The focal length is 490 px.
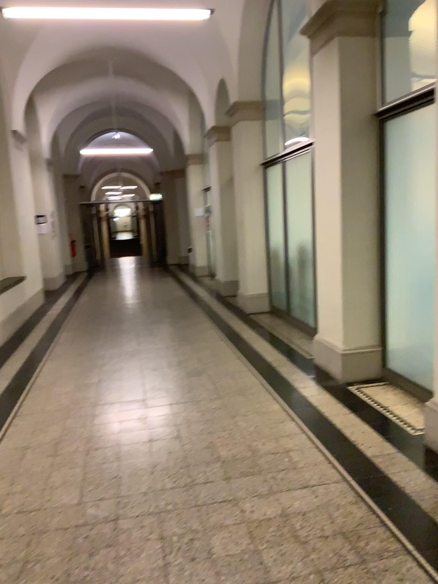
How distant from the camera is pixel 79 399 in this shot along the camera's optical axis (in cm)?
402

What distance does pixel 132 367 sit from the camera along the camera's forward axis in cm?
479

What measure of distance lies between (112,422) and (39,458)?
0.60 m

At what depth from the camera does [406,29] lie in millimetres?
3674

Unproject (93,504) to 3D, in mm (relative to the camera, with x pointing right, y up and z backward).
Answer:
(-646, -1134, -2520)

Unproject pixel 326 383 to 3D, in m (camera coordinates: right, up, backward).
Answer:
(0.91, -0.82, -4.07)

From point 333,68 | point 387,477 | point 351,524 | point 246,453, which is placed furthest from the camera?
point 333,68

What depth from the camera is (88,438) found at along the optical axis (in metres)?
3.29

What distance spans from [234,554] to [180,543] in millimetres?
259

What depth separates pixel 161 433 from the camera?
10.8 feet

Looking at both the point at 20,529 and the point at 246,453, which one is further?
the point at 246,453

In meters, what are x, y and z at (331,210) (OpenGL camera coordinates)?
(0.99, 0.66, -4.25)

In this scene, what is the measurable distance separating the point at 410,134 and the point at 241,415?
2.53 m

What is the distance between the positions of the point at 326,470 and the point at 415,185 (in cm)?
228

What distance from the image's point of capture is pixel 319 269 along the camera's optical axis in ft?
15.1

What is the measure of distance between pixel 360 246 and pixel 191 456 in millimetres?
2185

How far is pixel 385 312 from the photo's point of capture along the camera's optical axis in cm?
418

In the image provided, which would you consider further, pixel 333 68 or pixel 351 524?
pixel 333 68

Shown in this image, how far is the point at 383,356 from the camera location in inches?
167

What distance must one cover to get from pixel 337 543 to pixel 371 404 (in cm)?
165

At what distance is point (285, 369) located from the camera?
4.48 meters

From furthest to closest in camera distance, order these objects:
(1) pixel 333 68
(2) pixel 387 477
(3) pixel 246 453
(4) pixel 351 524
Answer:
(1) pixel 333 68 → (3) pixel 246 453 → (2) pixel 387 477 → (4) pixel 351 524

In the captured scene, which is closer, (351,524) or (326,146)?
(351,524)
